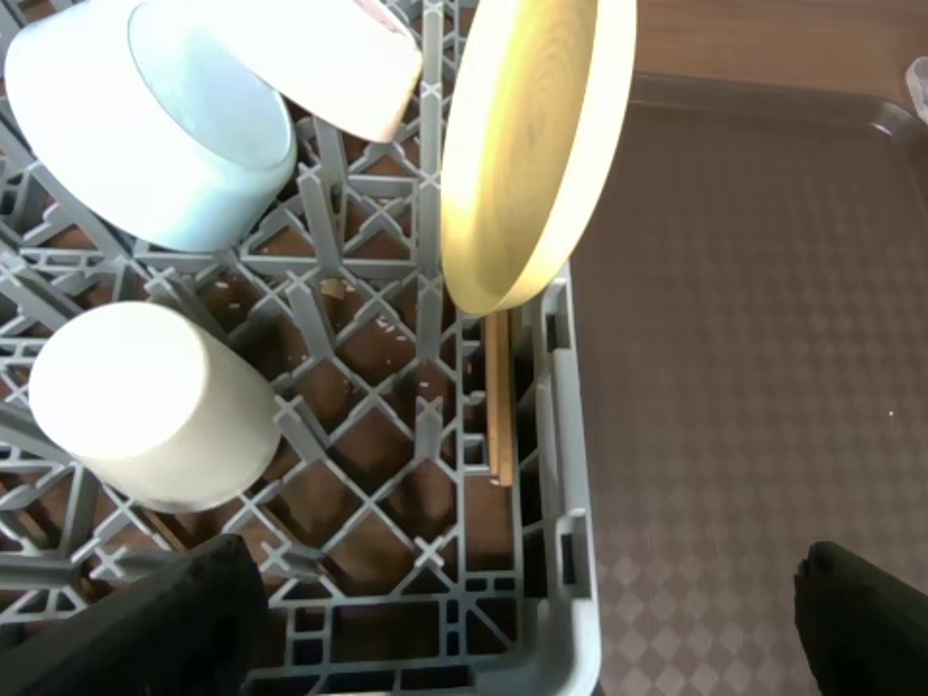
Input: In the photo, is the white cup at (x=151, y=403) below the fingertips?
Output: no
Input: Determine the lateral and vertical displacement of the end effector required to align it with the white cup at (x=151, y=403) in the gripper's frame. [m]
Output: left: 0.130 m / down: 0.040 m
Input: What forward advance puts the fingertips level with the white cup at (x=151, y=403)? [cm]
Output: 11.5 cm
